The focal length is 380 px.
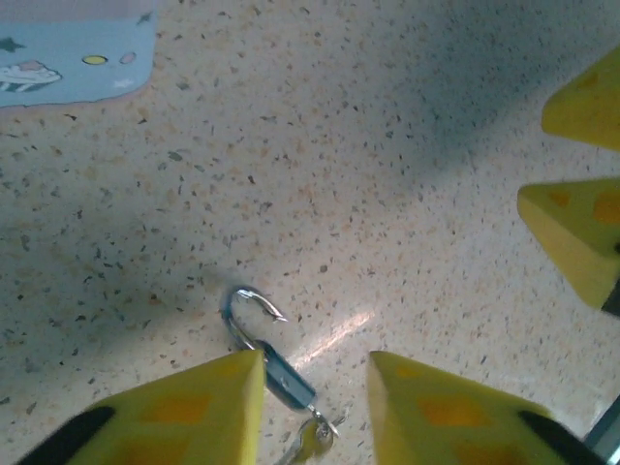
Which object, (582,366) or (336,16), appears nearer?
(336,16)

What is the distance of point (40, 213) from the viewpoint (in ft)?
0.392

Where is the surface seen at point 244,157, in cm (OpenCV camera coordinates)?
(-2.6, -2.9, 14.8)

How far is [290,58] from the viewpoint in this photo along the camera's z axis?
15.7 cm

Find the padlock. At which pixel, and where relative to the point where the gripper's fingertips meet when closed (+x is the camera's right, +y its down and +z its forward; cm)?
(283,379), offset (-1.1, 2.0, 4.7)

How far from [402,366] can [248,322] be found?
0.263 ft

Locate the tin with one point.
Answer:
(73, 49)

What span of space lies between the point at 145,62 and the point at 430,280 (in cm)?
15.4

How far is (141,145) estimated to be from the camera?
0.132m

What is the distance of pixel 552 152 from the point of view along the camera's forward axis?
0.756 ft

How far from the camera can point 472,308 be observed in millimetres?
199

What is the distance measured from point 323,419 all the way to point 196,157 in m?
0.121

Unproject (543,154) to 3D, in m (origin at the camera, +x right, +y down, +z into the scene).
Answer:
(0.142, -0.047, 0.227)

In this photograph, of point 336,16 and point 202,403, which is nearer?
point 202,403

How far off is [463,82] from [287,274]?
14.0 cm

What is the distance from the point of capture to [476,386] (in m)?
0.072

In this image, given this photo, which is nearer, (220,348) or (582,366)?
(220,348)

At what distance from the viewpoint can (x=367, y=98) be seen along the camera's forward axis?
0.567ft

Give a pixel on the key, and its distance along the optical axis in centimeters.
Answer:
(317, 441), 16.0 centimeters

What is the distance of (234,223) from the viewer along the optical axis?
0.480 feet
